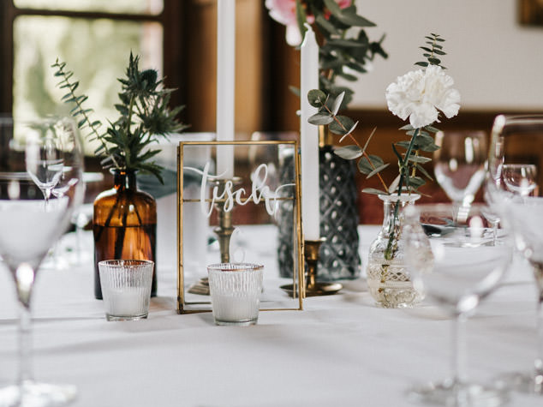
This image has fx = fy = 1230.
From this vantage point, how far off is the grey textured vase near x=331, y=221? Spell it out.
one hundred forty-four centimetres
Depth-wise, which is further back, the amber glass bottle or the clear drinking glass near x=20, y=228?
the amber glass bottle
What's farther from the viewpoint: the spot at x=478, y=241 or the white taper candle near x=308, y=136?
the white taper candle near x=308, y=136
How far away from the viewer does the table centerpiece arrangement near x=337, y=68 sit? Spell it out.
one hundred forty-seven centimetres
